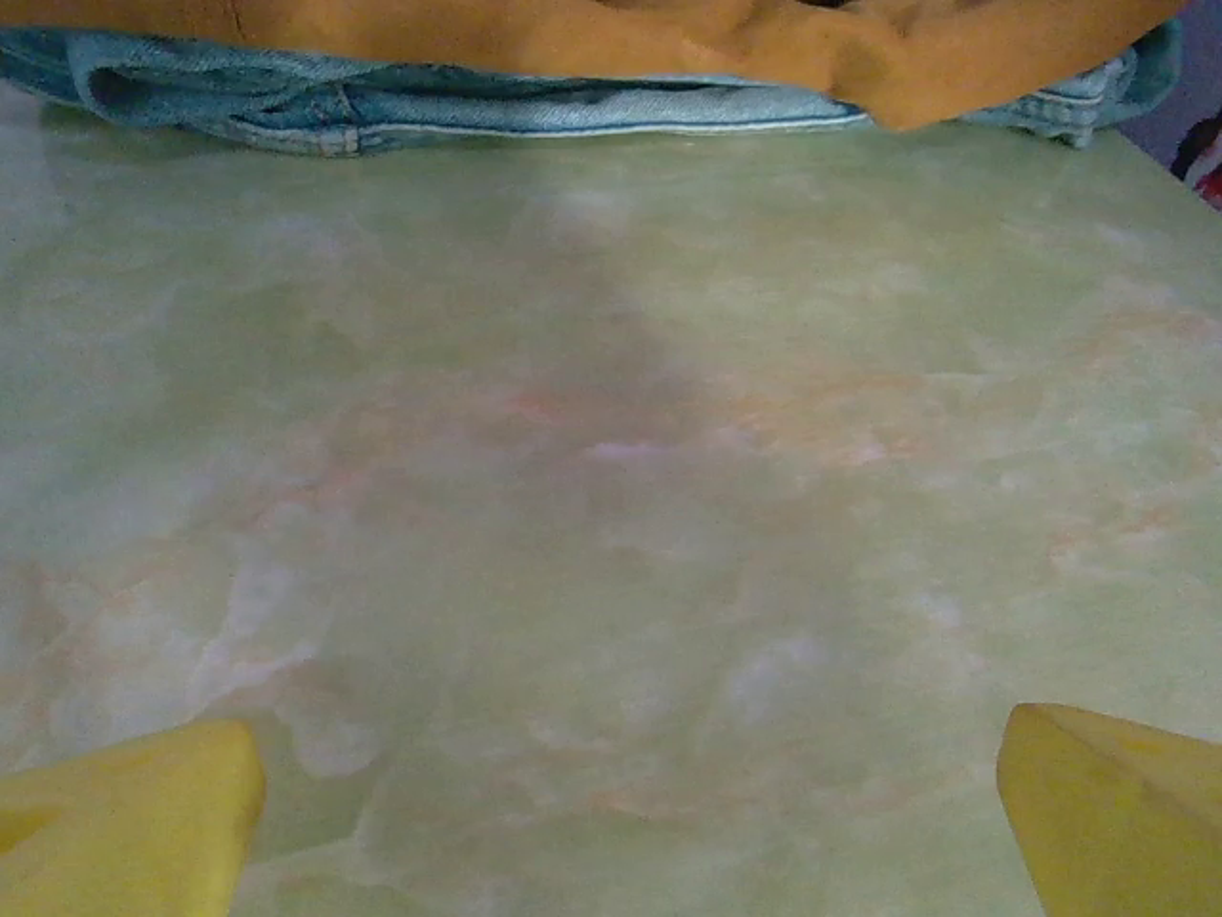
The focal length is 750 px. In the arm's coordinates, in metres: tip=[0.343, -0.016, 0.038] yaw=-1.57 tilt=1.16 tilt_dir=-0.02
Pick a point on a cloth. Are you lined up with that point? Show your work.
Cloth: pixel (270, 100)
Spot straight below the gripper: (621, 813)
Offset right in the image: about -0.099 m
Offset up in the image: about 0.181 m
Image right, in the arm's axes = (cos(yaw), sin(yaw)) = (cos(-1.57), sin(-1.57)) = (0.001, -1.000)
Image up, in the arm's axes = (-sin(yaw), cos(yaw)) = (1.000, 0.001)
Move = offset right * image right + offset up * image up = -0.099 * (0.001, -1.000) + 0.181 * (1.000, 0.001) = (0.181, 0.099) m
Target = tip + move = (0.343, -0.016) + (0.181, 0.099) = (0.524, 0.083) m
Length of the move = sqrt(0.181^2 + 0.099^2) = 0.206 m
Lined up (within 0.02 m)? 0.206 >= 0.02, so no
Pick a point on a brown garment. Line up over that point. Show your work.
Brown garment: pixel (919, 62)
Spot straight below the gripper: (621, 813)
Offset right in the image: about 0.083 m
Offset up in the image: about 0.184 m
Image right, in the arm's axes = (cos(yaw), sin(yaw)) = (cos(-1.57), sin(-1.57)) = (0.001, -1.000)
Image up, in the arm's axes = (-sin(yaw), cos(yaw)) = (1.000, 0.001)
Move = offset right * image right + offset up * image up = 0.083 * (0.001, -1.000) + 0.184 * (1.000, 0.001) = (0.184, -0.083) m
Target = tip + move = (0.343, -0.016) + (0.184, -0.083) = (0.527, -0.099) m
Length of the move = sqrt(0.184^2 + (-0.083)^2) = 0.202 m
Lined up before moving (within 0.02 m)? 0.202 >= 0.02, so no
